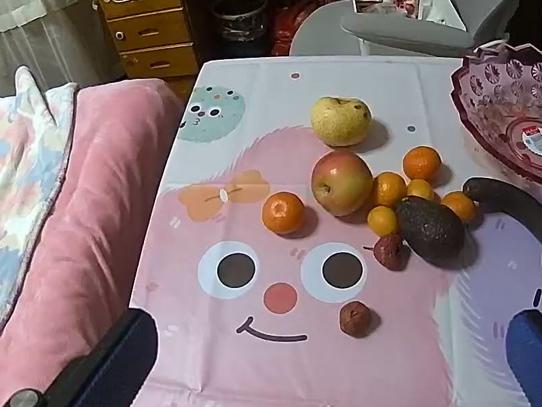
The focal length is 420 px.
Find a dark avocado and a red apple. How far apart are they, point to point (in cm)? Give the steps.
Dark avocado: pixel (429, 226), depth ~ 40.7 cm
Red apple: pixel (342, 180), depth ~ 43.6 cm
Offset across the image ~ 9.8 cm
Depth offset = 43.6 - 40.7 = 2.9 cm
Straight-line distance = sqrt(offset across the image**2 + depth offset**2) = sqrt(9.8**2 + 2.9**2) = 10.2 cm
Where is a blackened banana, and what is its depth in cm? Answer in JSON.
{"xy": [500, 196], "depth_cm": 44.6}
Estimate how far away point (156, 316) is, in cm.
41.0
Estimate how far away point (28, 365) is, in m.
0.485
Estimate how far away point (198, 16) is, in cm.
146.9
